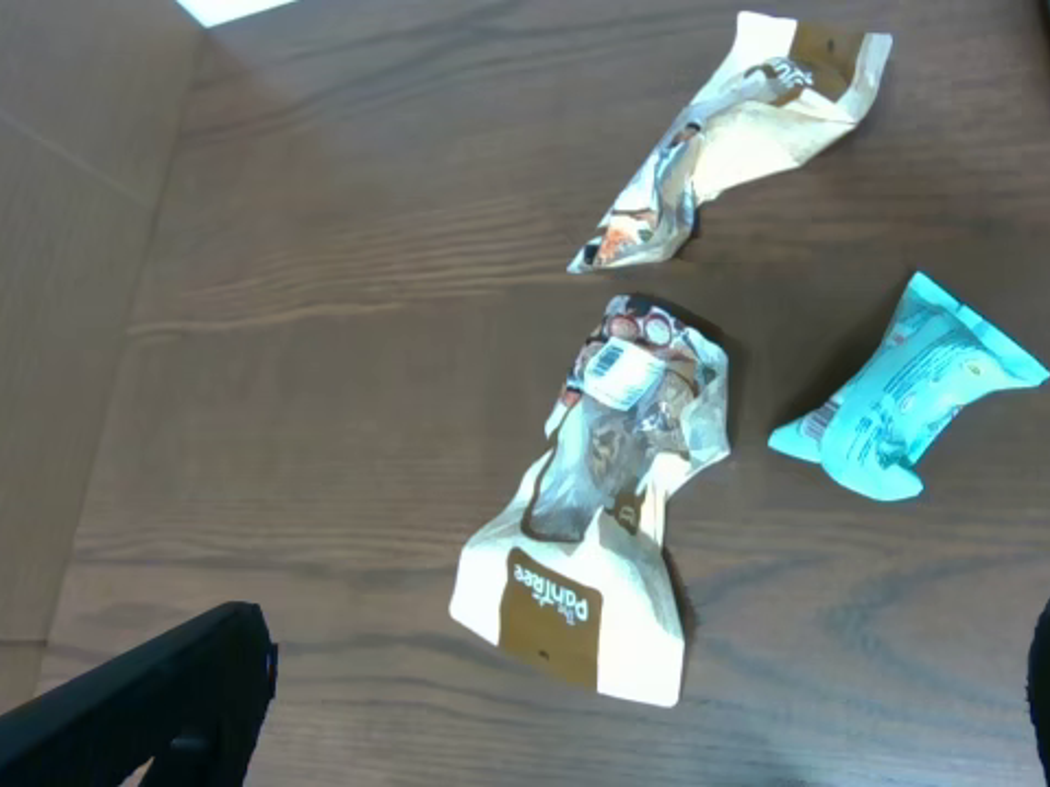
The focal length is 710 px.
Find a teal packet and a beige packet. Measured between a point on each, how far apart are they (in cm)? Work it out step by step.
Teal packet: pixel (943, 359), depth ~ 34.8 cm
Beige packet: pixel (565, 591), depth ~ 37.6 cm
Offset in the image plane ~ 22.3 cm
Depth offset = 37.6 - 34.8 = 2.8 cm
Distance = sqrt(offset in the image plane**2 + depth offset**2) = sqrt(22.3**2 + 2.8**2) = 22.5 cm
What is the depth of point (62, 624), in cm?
54.3
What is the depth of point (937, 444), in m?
0.38
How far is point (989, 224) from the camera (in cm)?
40.4
